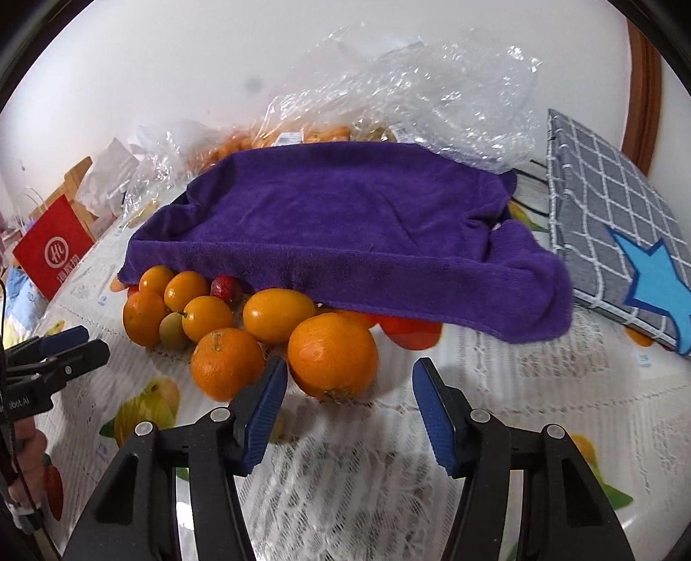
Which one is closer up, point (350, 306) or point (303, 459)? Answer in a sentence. Between point (350, 306) and point (303, 459), the lens is nearest to point (303, 459).
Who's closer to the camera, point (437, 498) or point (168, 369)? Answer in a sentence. Of point (437, 498) and point (168, 369), the shallower in depth is point (437, 498).
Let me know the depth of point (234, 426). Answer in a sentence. The distance between the camera and point (234, 426) comes out to 6.7 centimeters.
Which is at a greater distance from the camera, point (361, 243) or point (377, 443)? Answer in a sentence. Seen from the camera, of point (361, 243) and point (377, 443) the further one is point (361, 243).
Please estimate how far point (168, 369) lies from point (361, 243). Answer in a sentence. The distance of point (168, 369) from point (361, 243) is about 16.8 centimeters.
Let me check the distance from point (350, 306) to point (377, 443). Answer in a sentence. The distance of point (350, 306) from point (377, 443) is about 8.2 centimeters.
